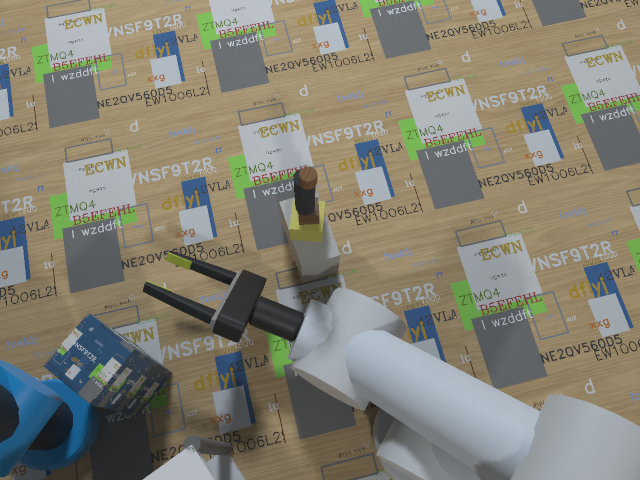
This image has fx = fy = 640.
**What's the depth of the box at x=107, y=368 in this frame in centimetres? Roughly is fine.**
approx. 70 centimeters

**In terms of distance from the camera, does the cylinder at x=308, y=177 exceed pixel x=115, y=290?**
no

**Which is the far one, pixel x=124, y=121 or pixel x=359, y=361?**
pixel x=124, y=121

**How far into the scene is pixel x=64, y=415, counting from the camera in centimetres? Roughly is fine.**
approx. 82 centimeters

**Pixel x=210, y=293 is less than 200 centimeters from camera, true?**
yes

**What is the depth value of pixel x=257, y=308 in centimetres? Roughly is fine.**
approx. 82 centimeters

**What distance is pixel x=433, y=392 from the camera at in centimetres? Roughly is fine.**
approx. 68 centimeters

